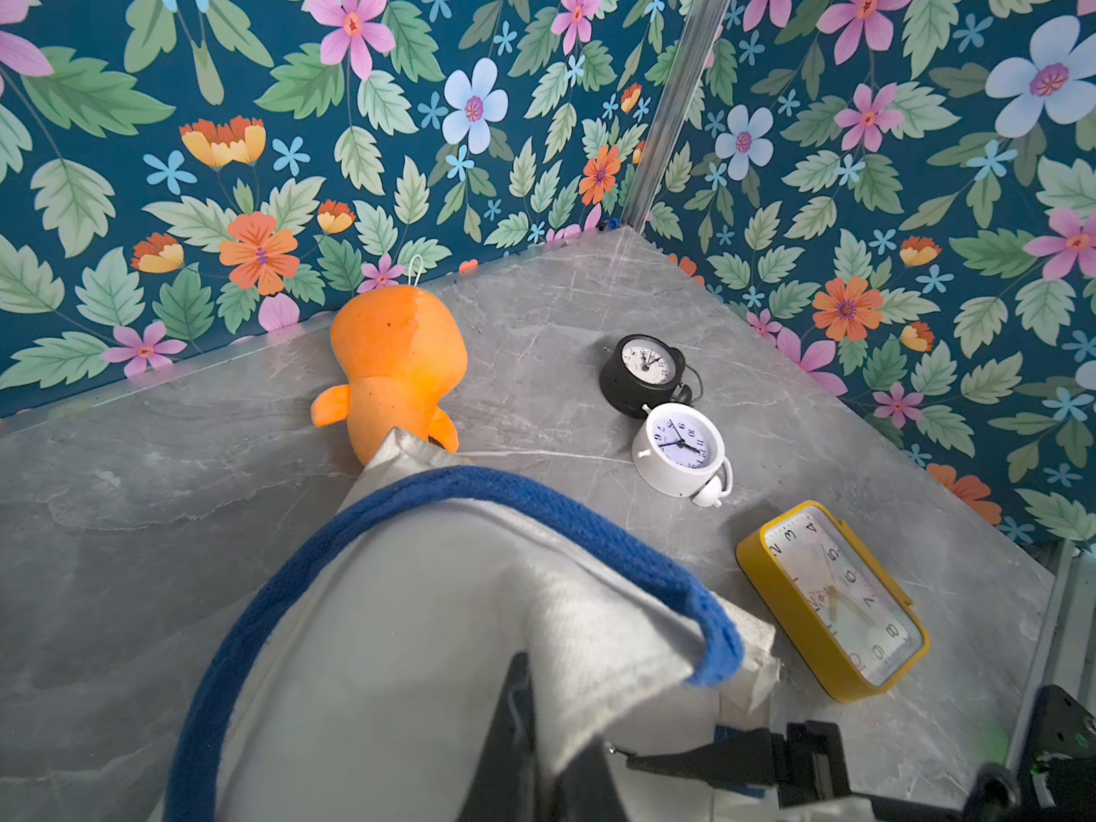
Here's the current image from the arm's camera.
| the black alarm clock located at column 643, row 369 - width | 100 millimeters |
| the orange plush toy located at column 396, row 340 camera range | 404 millimeters |
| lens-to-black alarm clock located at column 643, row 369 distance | 503 millimeters |
